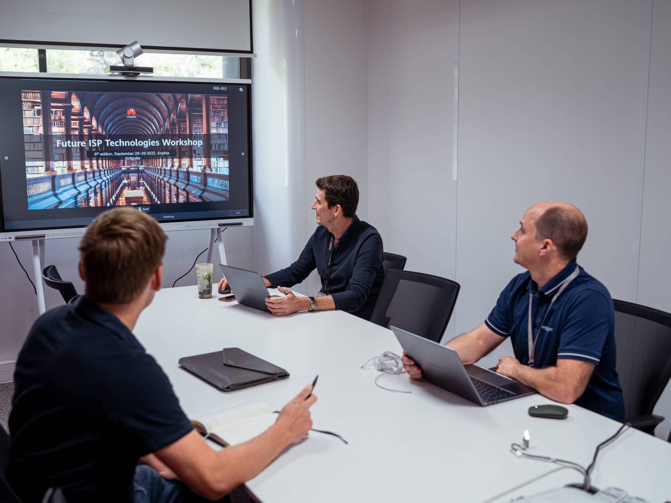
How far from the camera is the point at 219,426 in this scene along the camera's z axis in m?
1.55

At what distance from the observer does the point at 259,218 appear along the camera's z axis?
5.15m

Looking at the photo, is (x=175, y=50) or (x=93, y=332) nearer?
(x=93, y=332)

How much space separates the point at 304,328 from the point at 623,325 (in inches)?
48.4

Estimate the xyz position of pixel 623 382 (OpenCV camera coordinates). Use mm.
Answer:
(985, 449, 2037)

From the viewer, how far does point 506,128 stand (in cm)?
362

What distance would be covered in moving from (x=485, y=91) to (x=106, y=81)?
251cm

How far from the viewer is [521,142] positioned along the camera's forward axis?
3530 millimetres

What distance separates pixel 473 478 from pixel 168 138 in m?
3.56

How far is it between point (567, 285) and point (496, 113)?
199cm

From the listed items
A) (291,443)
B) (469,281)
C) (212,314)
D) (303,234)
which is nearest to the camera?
(291,443)

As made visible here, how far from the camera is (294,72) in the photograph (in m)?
4.50

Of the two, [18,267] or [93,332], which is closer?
[93,332]

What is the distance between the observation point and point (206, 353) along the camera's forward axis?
2.18 m

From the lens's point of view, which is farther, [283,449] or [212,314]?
[212,314]

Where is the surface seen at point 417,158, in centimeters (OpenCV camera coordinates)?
(59, -67, 430)

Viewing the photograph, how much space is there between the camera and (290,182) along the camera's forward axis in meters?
4.60

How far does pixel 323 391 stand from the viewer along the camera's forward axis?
1824mm

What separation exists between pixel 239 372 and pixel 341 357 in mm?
390

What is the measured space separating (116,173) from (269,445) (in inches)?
127

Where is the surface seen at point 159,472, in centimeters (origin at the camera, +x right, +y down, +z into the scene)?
(-46, 57, 154)

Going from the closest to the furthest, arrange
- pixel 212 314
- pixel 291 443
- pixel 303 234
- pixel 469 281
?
pixel 291 443 → pixel 212 314 → pixel 469 281 → pixel 303 234

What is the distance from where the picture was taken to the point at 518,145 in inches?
140
